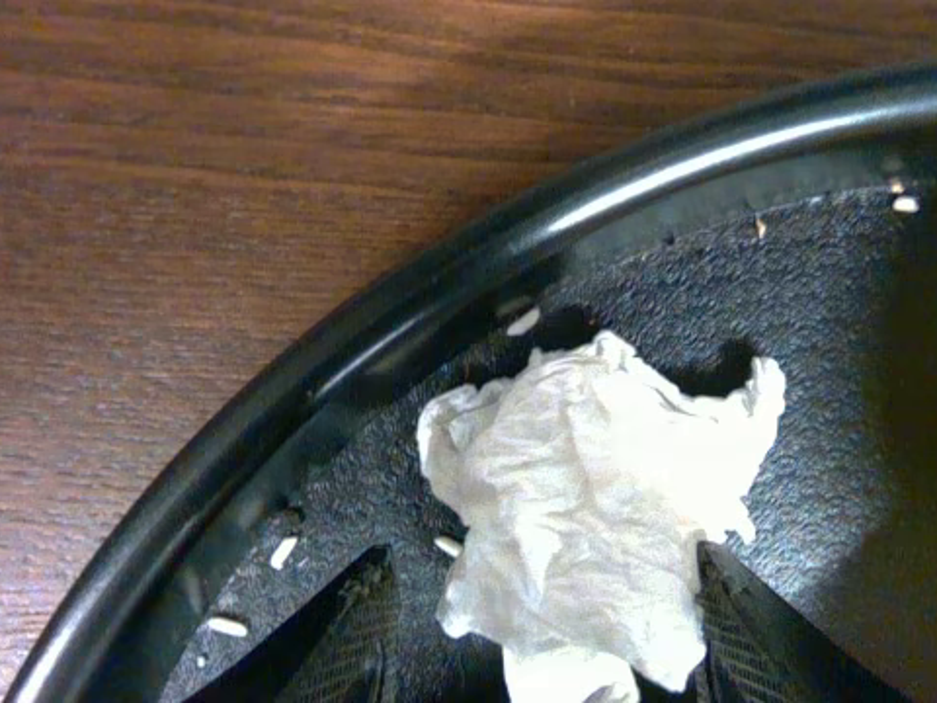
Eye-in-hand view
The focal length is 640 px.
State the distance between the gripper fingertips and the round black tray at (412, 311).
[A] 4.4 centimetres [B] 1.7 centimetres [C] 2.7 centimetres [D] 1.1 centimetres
A

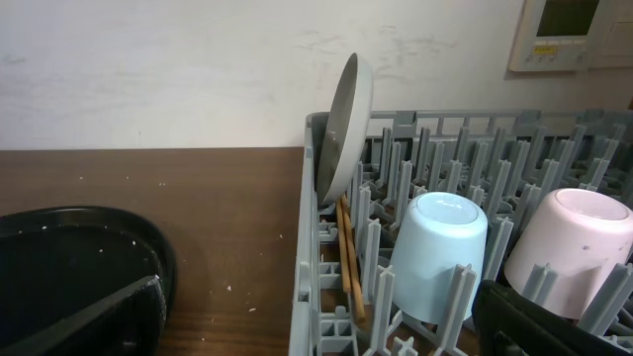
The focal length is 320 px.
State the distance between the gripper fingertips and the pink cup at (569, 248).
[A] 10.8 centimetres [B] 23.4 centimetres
B

